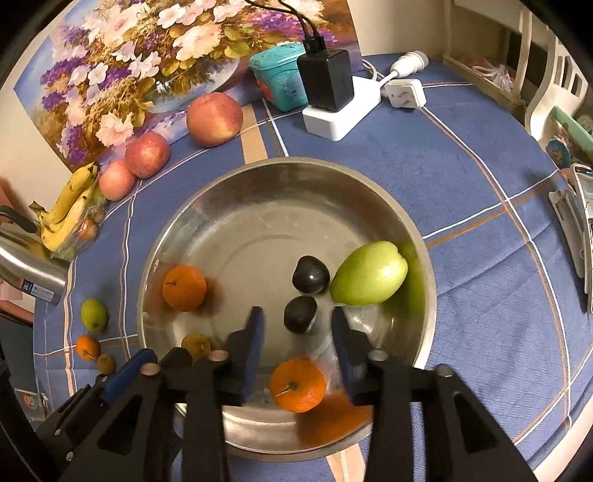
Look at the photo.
> Range to the dark plum at <300, 314> (cm)? Digits only.
14.6
> is the point at <278, 395> closer than 15 cm to the camera
Answer yes or no.
Yes.
> How far into the scene is the point at <486, 319>, counting from the camera (cm)? Digits only.
12.3
> closer to camera: the point at <339, 235> or the point at <404, 127>?
point at <339, 235>
> Can you tell how far the point at <289, 389> is from the camera (cm)? Digits only.
11.9
> Depth of the point at <217, 101> from the viewer (cm)? Digits only.
22.4
> How far does the camera sit from the point at <262, 204> (cm)? Digits only.
20.5
